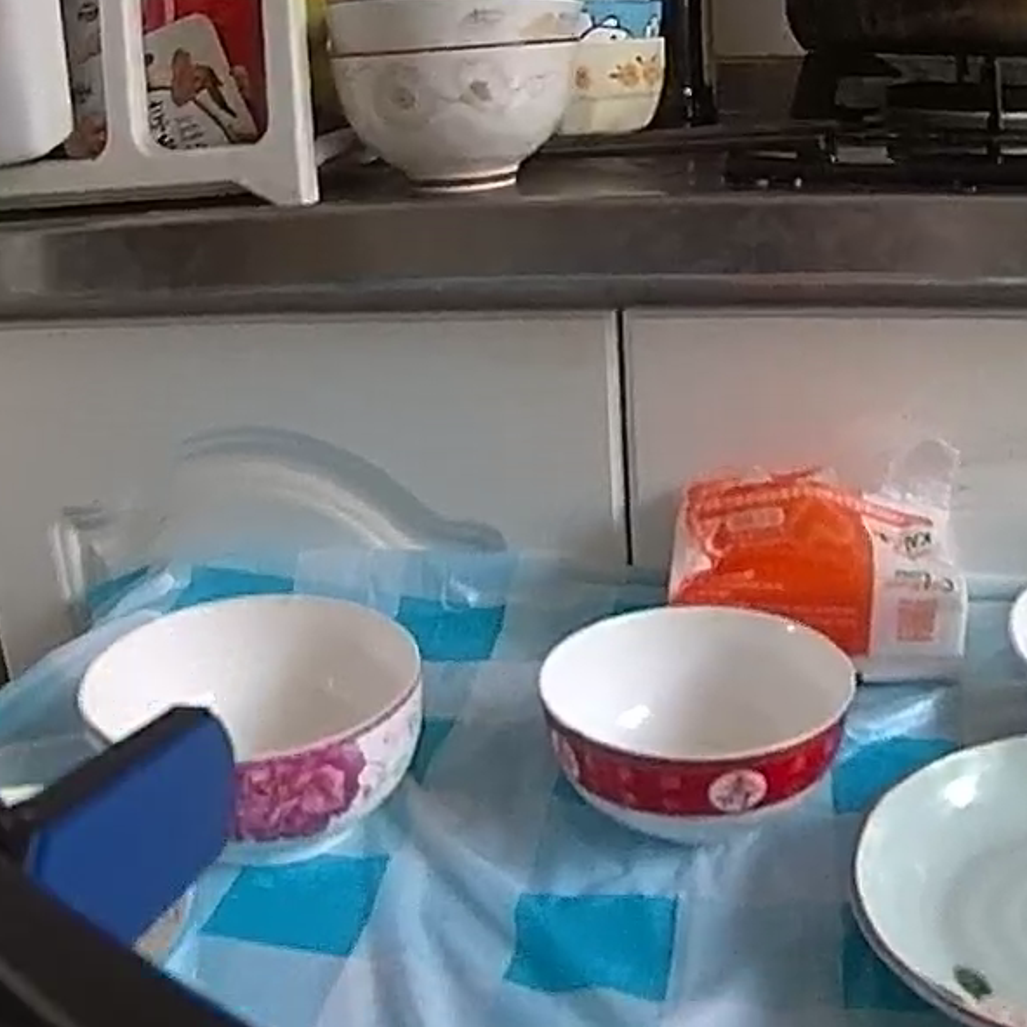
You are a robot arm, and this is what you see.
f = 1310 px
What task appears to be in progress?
The gripper appears to be handling or arranging tableware, although the exact task is not certain.
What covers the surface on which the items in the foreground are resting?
The surface is covered with a blue and white checked cloth or sheet.
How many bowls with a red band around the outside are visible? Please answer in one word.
One
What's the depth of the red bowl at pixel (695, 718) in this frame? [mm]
Roughly 487 mm
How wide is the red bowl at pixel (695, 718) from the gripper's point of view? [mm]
Roughly 107 mm
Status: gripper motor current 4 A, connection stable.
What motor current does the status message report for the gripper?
4 A
